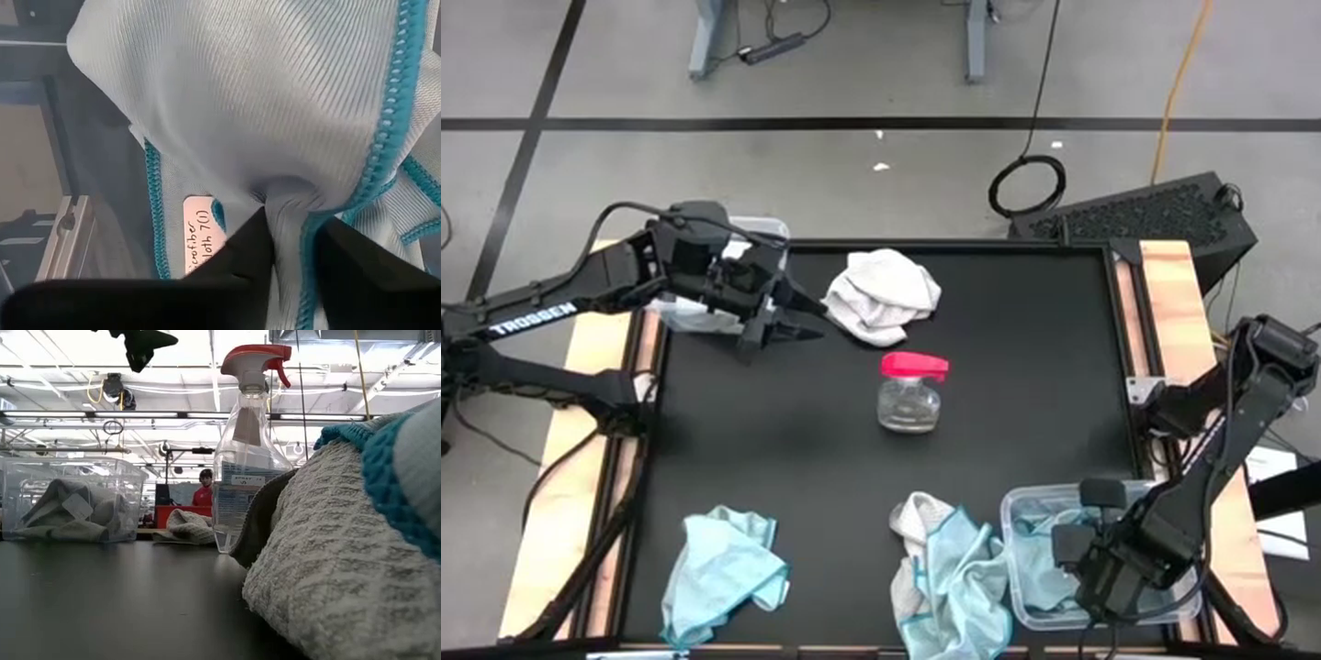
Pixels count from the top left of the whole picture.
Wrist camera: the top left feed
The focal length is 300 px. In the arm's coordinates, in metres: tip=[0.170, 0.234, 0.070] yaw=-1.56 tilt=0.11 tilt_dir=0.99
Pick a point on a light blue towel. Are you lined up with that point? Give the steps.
Light blue towel: pixel (274, 101)
Spot straight below the gripper: (294, 217)
Gap right in the picture ≈ -0.008 m
Gap up in the picture ≈ 0.042 m
Picture right, in the arm's axes = (cos(yaw), sin(yaw)) = (cos(-1.56), sin(-1.56)) = (0.011, -1.000)
Picture up, in the arm's axes = (-sin(yaw), cos(yaw)) = (1.000, 0.011)
Move = gap right * picture right + gap up * picture up = -0.008 * (0.011, -1.000) + 0.042 * (1.000, 0.011) = (0.042, 0.008) m
Target = tip + move = (0.170, 0.234) + (0.042, 0.008) = (0.212, 0.242) m
Distance to move = sqrt(0.042^2 + 0.008^2) = 0.043 m
Lined up (within 0.02 m)? 0.043 >= 0.02, so no
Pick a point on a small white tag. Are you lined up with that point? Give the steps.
Small white tag: pixel (201, 233)
Spot straight below the gripper: (294, 217)
Gap right in the picture ≈ -0.045 m
Gap up in the picture ≈ -0.025 m
Picture right, in the arm's axes = (cos(yaw), sin(yaw)) = (cos(-1.56), sin(-1.56)) = (0.011, -1.000)
Picture up, in the arm's axes = (-sin(yaw), cos(yaw)) = (1.000, 0.011)
Move = gap right * picture right + gap up * picture up = -0.045 * (0.011, -1.000) + (-0.025) * (1.000, 0.011) = (-0.025, 0.045) m
Target = tip + move = (0.170, 0.234) + (-0.025, 0.045) = (0.145, 0.279) m
Distance to move = sqrt((-0.025)^2 + 0.045^2) = 0.051 m
Lined up (within 0.02 m)? 0.051 >= 0.02, so no
